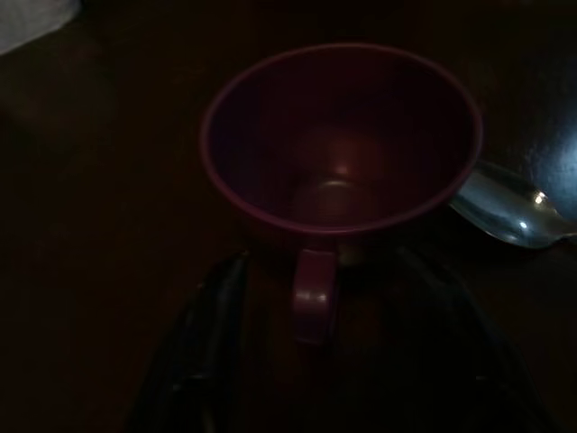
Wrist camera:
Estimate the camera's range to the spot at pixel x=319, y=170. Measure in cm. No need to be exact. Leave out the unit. 19
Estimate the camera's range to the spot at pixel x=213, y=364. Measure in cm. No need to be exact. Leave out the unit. 7
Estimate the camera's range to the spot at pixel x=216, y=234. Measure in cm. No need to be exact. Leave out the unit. 19
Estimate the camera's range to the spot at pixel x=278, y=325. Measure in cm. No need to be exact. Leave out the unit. 16
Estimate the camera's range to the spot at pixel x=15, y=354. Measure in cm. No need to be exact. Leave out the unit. 17
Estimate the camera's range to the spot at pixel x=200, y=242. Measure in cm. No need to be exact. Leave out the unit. 19
